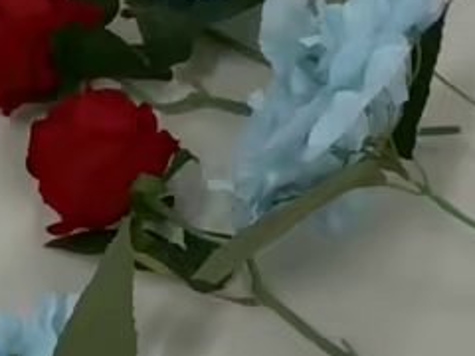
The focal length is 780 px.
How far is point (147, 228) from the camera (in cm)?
41.5
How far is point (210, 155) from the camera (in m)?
0.467
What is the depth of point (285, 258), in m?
0.442
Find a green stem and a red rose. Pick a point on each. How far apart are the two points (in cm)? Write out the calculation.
Green stem: pixel (260, 289), depth ≈ 42.6 cm
Red rose: pixel (88, 159), depth ≈ 38.7 cm
Offset in the image plane ≈ 10.9 cm
Depth offset = 42.6 - 38.7 = 3.9 cm
Total distance = √(offset in the image plane² + depth offset²) = √(10.9² + 3.9²) = 11.6 cm
